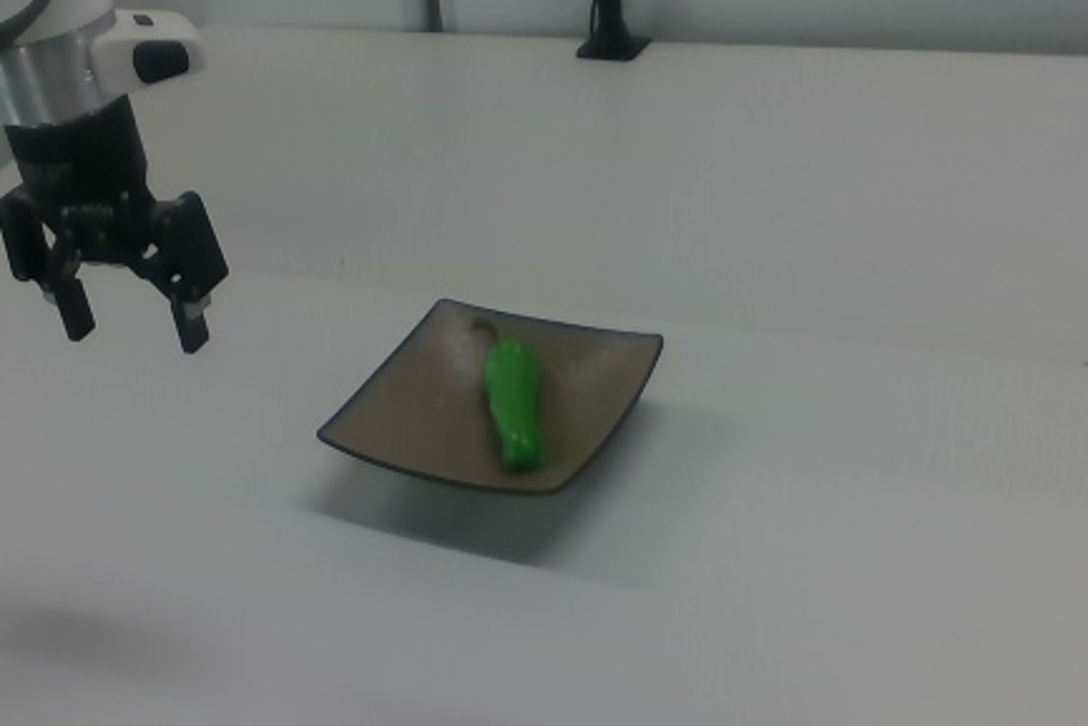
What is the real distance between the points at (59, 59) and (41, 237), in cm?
16.9
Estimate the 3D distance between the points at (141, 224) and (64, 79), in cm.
10.4
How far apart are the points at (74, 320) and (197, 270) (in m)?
0.126
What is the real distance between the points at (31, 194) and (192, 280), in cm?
10.7
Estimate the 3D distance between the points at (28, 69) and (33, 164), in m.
0.065
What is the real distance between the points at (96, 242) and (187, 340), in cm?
8.2
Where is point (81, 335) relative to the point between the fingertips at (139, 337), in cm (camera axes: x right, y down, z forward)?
-4.1, -0.2, 1.6
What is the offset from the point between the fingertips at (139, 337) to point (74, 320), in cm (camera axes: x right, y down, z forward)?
-4.4, -1.2, 0.8
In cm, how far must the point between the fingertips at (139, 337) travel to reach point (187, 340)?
5.1
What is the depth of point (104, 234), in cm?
92.2
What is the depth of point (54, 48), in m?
0.845
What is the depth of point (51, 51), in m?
0.845
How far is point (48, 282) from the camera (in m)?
0.978
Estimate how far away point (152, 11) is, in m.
0.911
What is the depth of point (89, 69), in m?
0.860
